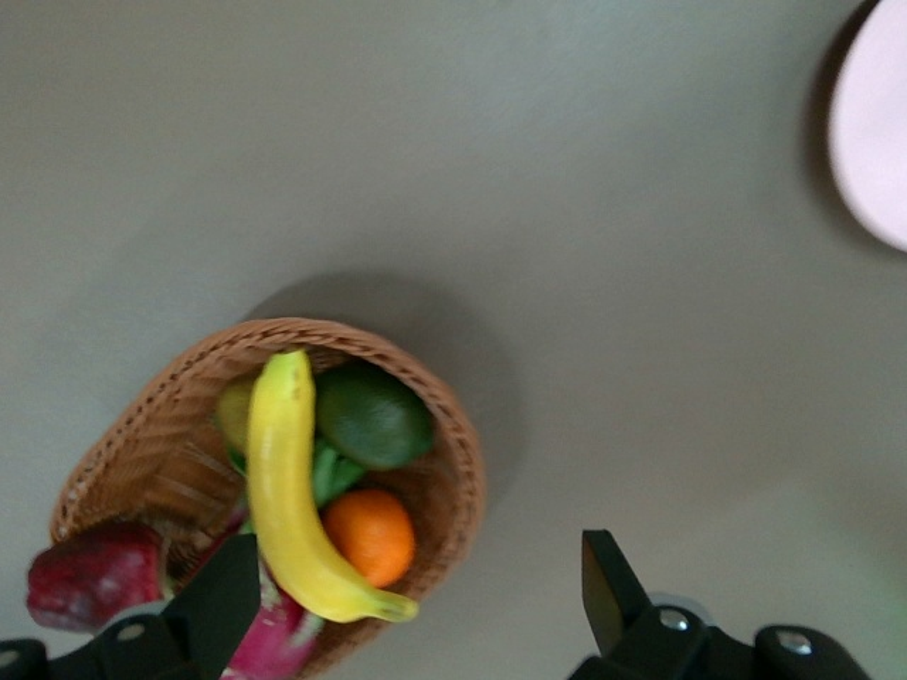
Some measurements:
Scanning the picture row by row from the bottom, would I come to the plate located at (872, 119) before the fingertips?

no

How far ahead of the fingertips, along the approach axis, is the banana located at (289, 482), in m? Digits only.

0.179

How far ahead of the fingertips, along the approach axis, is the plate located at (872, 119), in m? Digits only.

0.212

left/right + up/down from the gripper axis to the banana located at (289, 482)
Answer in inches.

left: 3.7; down: 2.0

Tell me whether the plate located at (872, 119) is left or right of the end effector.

right

